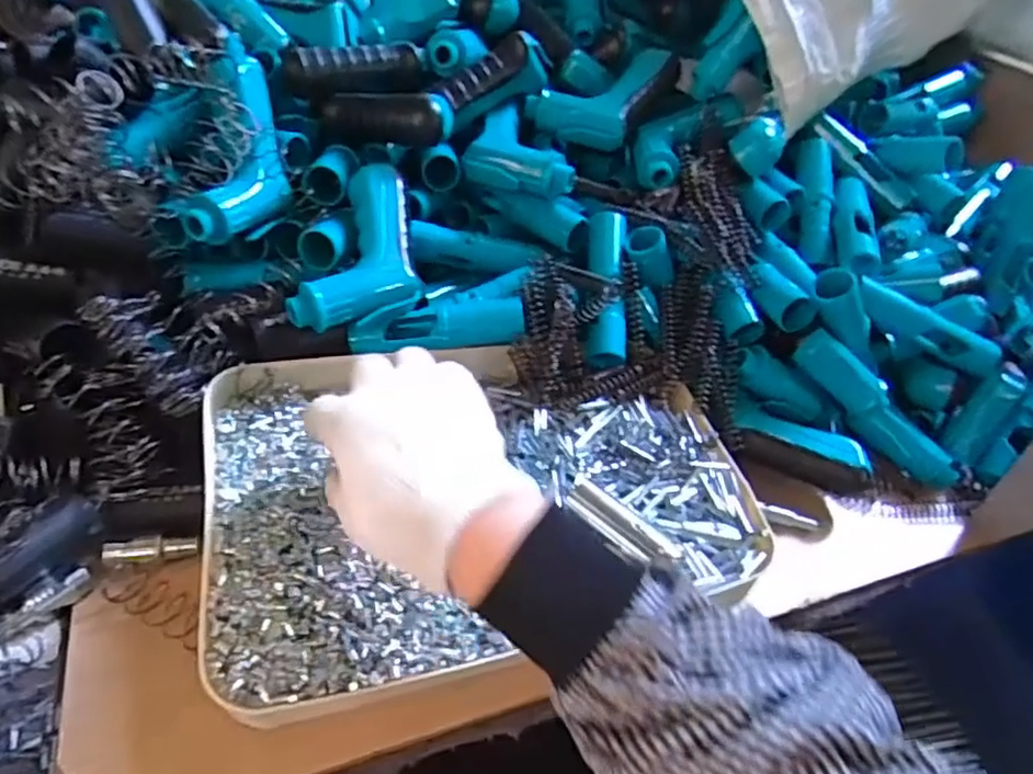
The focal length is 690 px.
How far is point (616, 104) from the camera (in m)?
0.574
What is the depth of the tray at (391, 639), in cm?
43.8
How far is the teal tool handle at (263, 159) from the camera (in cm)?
47.7
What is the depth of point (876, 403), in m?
0.517
